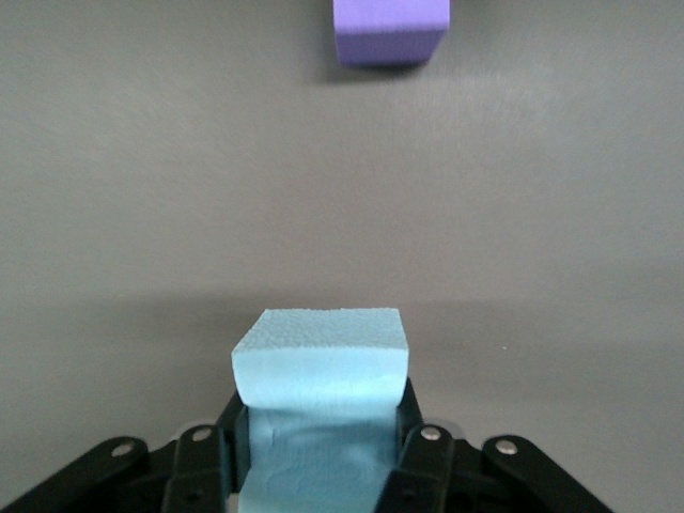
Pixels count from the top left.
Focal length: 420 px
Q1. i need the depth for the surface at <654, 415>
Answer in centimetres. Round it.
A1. 31 centimetres.

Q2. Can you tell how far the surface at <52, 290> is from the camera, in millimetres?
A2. 302 millimetres.

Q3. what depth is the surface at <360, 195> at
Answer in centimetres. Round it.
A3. 29 centimetres.

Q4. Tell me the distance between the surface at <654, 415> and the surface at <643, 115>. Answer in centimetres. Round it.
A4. 22 centimetres.

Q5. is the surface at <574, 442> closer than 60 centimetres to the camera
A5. Yes.

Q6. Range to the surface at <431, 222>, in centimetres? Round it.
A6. 29 centimetres.

